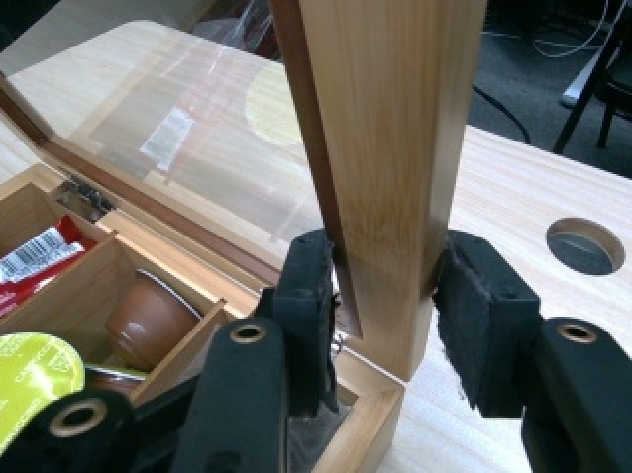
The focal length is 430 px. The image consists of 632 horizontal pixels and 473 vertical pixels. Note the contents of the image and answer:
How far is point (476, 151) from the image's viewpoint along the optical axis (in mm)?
344

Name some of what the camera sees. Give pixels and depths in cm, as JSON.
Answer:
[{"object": "brown capsule", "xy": [147, 321], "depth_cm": 20.1}]

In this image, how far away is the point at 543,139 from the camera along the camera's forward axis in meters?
1.30

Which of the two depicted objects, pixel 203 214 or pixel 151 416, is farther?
pixel 203 214

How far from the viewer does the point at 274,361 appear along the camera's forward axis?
62 mm

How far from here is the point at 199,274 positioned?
0.19 m

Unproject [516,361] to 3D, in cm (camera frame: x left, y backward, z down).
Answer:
(-3.4, -7.1, 2.1)

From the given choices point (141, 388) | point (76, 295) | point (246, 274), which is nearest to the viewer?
point (141, 388)

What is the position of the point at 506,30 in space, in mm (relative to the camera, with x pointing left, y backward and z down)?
(-806, -1756, -874)

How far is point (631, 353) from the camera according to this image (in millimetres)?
226

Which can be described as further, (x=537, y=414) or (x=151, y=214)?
(x=151, y=214)

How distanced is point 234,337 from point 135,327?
0.15 metres

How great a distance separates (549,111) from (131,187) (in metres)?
1.52

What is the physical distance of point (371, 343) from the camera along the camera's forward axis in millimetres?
135

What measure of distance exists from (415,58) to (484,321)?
0.04 meters

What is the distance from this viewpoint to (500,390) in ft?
0.24

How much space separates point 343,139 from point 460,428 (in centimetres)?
19.2

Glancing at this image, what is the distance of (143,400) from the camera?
0.518 feet
